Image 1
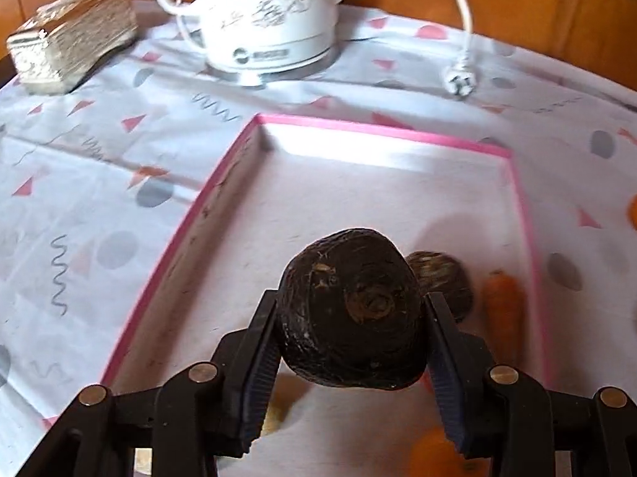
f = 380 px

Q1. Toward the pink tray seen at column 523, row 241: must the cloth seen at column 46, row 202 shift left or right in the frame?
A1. right

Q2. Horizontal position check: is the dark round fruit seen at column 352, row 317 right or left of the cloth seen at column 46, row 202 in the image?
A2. right

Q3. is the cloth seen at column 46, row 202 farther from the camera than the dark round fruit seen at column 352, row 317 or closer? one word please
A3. farther

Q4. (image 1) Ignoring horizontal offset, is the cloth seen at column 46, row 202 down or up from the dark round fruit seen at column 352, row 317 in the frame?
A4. up

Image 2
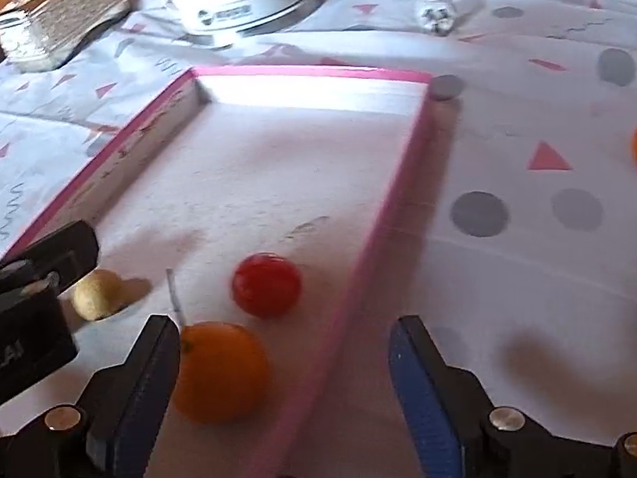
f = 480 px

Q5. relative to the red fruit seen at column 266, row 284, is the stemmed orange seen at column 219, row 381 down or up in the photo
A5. down

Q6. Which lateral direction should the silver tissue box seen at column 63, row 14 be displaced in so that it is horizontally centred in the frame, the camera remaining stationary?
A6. right

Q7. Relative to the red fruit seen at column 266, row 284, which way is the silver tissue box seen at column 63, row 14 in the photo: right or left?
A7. left

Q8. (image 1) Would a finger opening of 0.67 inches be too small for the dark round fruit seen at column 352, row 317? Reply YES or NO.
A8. YES

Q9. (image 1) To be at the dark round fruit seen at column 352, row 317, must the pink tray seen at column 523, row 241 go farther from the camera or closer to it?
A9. closer

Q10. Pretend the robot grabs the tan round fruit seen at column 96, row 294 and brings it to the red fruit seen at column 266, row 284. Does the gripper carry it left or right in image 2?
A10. right

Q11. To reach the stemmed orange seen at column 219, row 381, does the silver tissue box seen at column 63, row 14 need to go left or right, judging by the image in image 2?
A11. right

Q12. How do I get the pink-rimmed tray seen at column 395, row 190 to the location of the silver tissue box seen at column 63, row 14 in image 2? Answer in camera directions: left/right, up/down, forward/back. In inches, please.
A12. 13.4 inches to the left, then 9.3 inches up, then 13.3 inches forward

